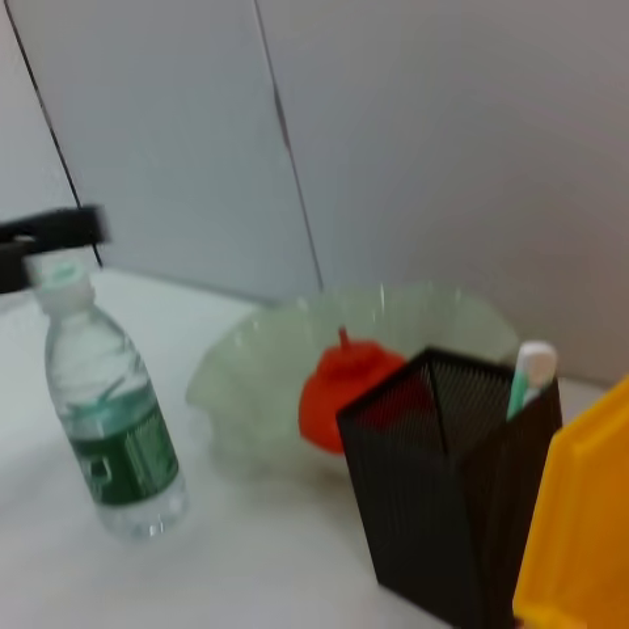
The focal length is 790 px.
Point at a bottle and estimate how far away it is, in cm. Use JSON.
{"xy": [97, 376], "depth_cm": 46.2}
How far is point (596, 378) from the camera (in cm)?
53.0
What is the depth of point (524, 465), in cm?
34.9
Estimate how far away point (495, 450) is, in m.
0.335
